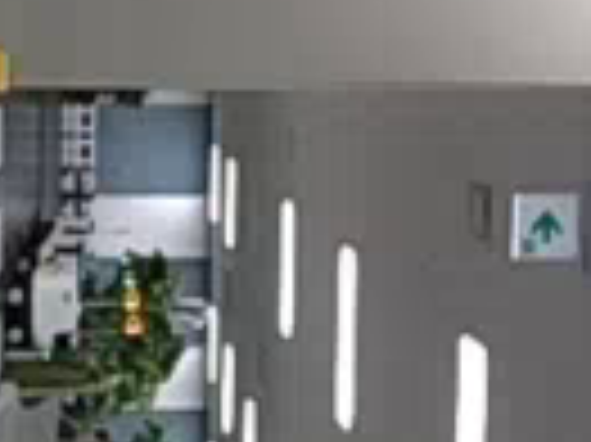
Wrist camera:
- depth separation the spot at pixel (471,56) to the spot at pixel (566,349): 139 centimeters
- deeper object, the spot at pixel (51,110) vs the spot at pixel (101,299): The spot at pixel (51,110)
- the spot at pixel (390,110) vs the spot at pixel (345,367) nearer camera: The spot at pixel (390,110)
